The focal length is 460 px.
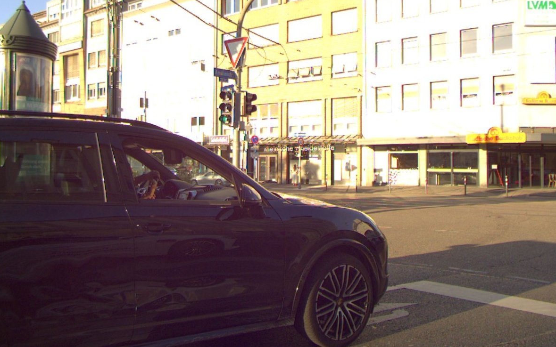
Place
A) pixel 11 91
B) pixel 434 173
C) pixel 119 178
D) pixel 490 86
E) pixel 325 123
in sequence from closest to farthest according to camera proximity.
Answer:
pixel 119 178 < pixel 11 91 < pixel 490 86 < pixel 434 173 < pixel 325 123

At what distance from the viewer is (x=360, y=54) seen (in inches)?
1327

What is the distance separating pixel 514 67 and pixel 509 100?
1.90 metres

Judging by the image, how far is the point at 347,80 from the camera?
34.3 metres

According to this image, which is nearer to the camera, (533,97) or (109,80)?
(109,80)

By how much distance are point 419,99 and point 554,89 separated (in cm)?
738

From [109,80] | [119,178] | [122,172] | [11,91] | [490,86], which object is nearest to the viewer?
[119,178]

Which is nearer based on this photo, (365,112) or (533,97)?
(533,97)

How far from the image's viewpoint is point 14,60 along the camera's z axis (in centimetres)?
1070

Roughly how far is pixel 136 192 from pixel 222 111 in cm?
707

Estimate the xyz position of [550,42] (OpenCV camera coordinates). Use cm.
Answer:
(1601, -753, 2907)

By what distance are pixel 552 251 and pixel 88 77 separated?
48.6 meters

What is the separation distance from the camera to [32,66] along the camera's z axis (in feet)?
36.1

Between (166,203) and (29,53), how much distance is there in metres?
10.00

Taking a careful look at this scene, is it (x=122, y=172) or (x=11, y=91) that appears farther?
(x=11, y=91)

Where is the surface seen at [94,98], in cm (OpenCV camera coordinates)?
(-1968, -772, 4756)

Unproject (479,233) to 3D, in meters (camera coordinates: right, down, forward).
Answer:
(4.00, 1.15, 9.89)

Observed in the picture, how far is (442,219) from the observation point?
12101 millimetres

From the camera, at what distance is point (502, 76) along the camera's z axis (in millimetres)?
29582

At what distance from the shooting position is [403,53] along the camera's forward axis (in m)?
38.0

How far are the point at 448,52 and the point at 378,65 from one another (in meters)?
4.51

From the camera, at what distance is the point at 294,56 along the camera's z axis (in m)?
36.4

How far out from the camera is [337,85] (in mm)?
34645
